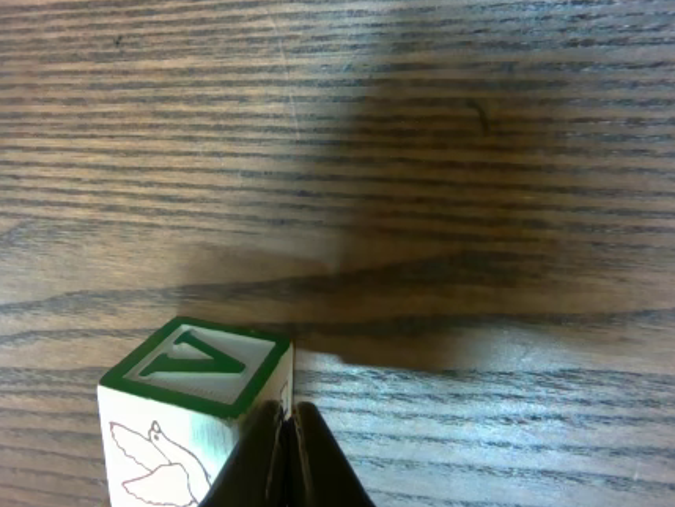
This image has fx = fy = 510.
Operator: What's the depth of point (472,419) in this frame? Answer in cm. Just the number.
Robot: 10.8
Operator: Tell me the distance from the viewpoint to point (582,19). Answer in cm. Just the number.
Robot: 8.2
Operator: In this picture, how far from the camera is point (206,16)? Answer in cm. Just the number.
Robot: 9.4
